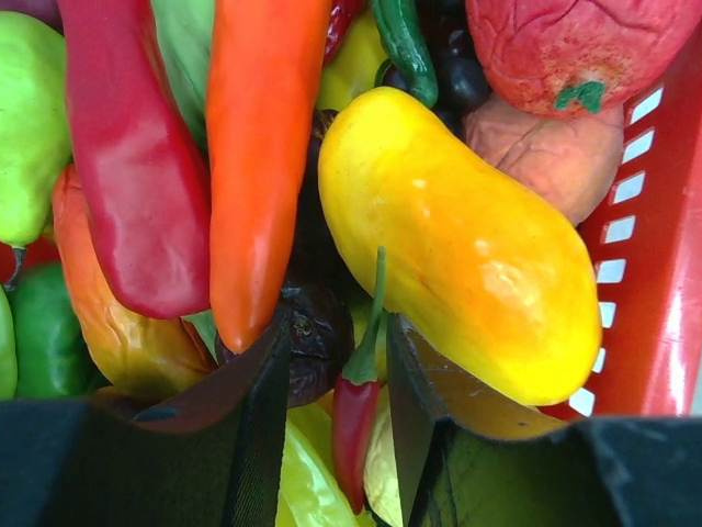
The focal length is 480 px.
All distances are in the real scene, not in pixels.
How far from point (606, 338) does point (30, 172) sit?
0.23m

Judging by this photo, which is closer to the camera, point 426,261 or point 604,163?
point 426,261

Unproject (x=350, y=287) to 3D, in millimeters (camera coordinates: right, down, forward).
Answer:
(0, 9, 179)

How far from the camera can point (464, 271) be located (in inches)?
5.41

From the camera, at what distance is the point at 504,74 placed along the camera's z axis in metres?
0.14

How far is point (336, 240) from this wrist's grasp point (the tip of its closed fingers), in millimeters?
28

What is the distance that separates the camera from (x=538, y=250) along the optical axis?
13.9 cm

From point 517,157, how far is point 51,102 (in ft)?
0.58

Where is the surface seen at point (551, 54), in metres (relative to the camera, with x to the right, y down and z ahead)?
(0.054, -0.057, 0.129)

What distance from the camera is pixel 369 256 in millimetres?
148

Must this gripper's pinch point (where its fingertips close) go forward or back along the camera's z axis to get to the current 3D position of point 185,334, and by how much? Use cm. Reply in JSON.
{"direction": "forward", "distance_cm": 3.8}

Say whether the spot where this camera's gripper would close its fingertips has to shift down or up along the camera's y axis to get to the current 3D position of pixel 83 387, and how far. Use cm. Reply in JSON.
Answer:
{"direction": "down", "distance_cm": 3.6}

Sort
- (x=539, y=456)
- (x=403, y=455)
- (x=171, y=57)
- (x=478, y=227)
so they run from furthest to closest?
(x=171, y=57) > (x=478, y=227) > (x=403, y=455) > (x=539, y=456)

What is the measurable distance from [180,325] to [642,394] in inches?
6.29

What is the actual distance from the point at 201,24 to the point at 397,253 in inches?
4.94

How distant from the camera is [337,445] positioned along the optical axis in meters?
0.17

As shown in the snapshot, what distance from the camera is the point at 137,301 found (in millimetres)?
157

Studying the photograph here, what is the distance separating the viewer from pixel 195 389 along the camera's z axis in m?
0.09

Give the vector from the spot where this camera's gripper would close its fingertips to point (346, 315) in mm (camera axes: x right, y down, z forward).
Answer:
(1, 0, 24)

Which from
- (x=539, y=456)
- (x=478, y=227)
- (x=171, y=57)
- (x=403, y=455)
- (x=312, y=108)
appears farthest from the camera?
(x=171, y=57)

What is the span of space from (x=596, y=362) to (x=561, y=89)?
92 mm

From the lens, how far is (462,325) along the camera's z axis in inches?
5.58

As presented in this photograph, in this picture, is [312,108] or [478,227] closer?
[478,227]

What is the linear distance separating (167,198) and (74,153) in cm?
3.3

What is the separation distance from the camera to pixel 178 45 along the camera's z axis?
0.19 m

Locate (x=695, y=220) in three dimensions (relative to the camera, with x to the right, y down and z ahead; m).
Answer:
(0.099, -0.012, 0.137)

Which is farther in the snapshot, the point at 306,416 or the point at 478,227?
the point at 306,416
